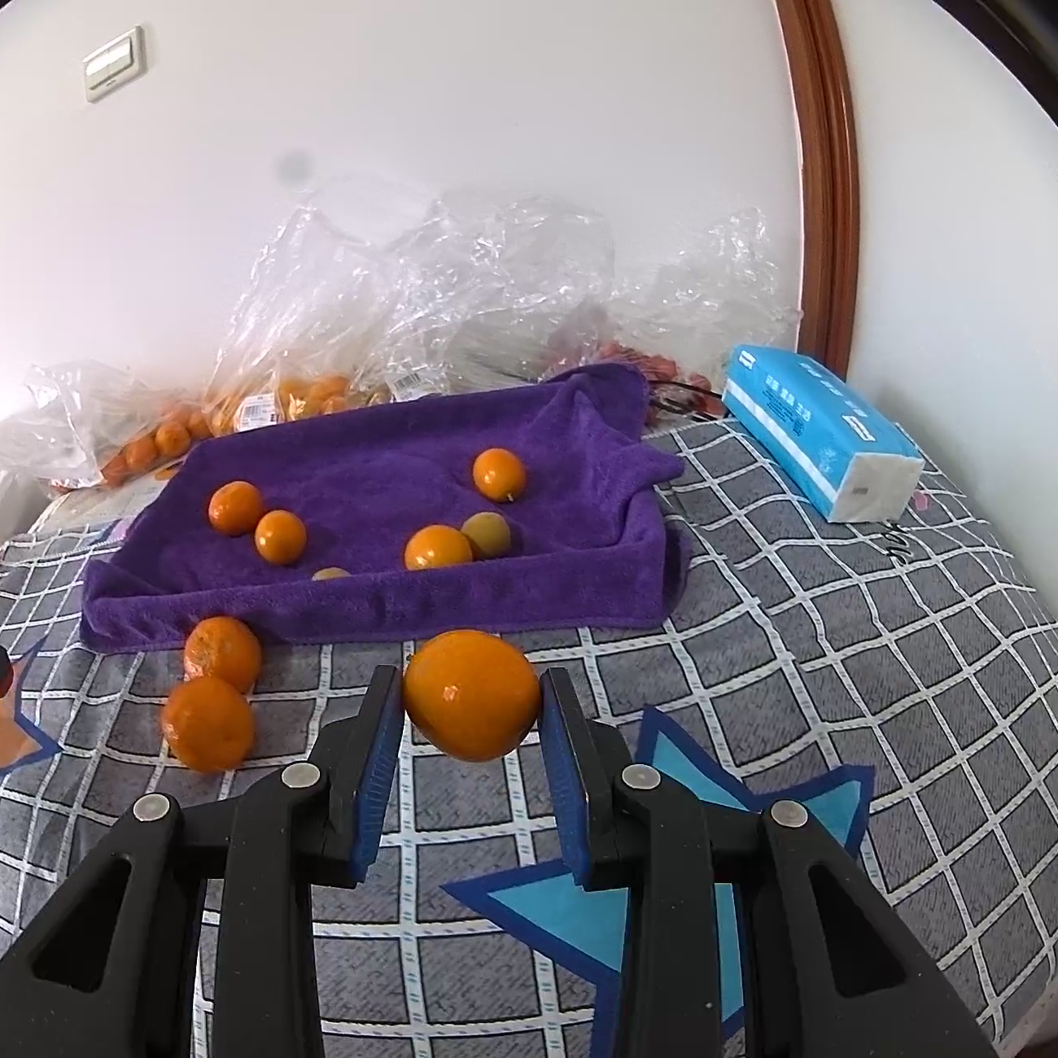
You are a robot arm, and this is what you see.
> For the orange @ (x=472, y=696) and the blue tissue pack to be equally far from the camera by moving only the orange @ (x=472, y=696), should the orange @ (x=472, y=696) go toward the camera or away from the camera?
away from the camera
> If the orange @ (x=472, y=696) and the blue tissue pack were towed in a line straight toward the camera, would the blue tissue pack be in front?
no
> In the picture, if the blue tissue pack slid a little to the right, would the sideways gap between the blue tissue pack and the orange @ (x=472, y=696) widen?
yes
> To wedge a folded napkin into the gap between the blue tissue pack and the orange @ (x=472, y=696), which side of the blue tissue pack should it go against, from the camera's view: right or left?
left
